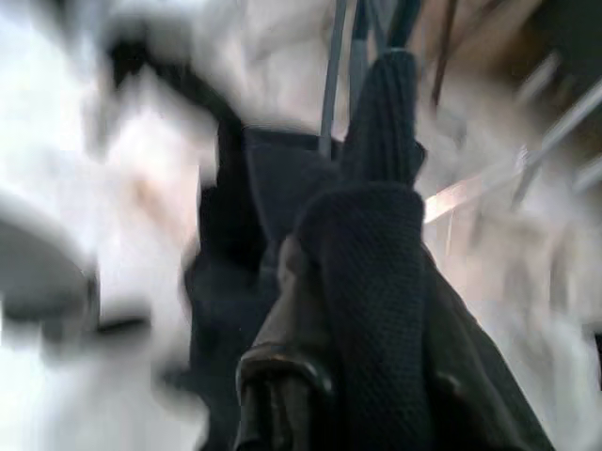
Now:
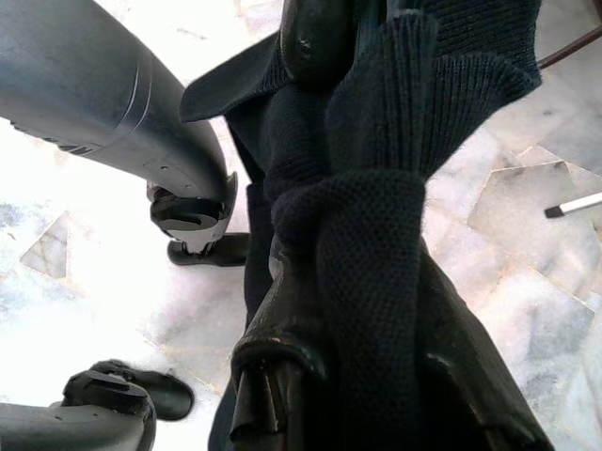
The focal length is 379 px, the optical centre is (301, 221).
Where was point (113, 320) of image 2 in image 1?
out of view
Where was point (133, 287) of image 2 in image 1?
[4, 388]
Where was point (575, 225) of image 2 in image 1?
hidden
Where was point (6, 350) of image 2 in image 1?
out of view
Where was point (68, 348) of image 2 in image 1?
out of view
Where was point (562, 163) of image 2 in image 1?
hidden
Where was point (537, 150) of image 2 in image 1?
hidden
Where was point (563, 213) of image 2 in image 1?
hidden
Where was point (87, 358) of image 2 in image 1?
out of view
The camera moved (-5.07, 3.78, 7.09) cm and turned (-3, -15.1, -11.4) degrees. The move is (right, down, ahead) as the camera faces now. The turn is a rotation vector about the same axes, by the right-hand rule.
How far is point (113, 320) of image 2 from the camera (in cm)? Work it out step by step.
Match in image 1: out of view, so can't triangulate
Estimated depth ≈ 70.9 cm
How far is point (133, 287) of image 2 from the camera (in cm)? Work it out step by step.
Match in image 1: (4, 388)
Lens distortion: small
Corrected for the turn = (4, 388) rotated by (3, 15.1, 11.4) degrees = (124, 299)
Disparity in y = 299 − 287 = 12 px
Pixels from centre = 299 − 221 = 78 px
Depth = (focal length × move down − pixels from centre × move ahead) / disparity = (379 × 3.78 − 78 × 7.09) / 12 = (1432.62 − 553.02) / 12 = 879.6 / 12 = 73.3 cm
